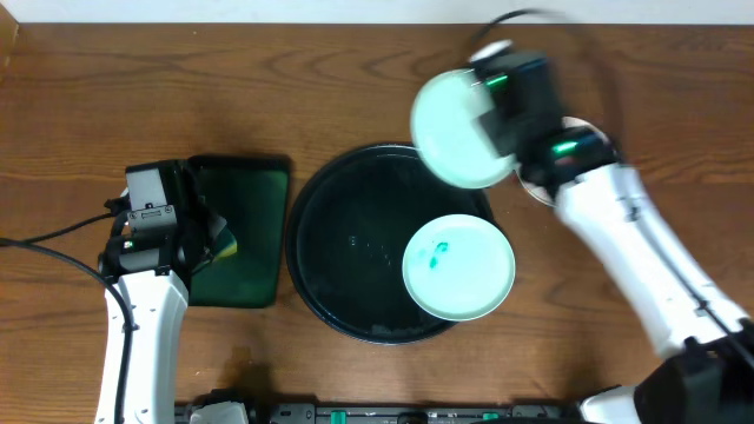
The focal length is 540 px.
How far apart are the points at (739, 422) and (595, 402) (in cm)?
22.0
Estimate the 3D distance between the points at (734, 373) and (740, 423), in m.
0.039
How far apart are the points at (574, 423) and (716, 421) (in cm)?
28.0
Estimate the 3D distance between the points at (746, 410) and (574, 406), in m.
0.277
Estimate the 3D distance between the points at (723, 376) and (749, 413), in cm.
3.3
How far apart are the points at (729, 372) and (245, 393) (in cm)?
54.6
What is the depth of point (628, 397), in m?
0.551
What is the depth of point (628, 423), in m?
0.570
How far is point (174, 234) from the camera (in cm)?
54.9
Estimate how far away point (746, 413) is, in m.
0.442
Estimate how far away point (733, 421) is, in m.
0.441
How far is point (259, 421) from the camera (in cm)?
72.4
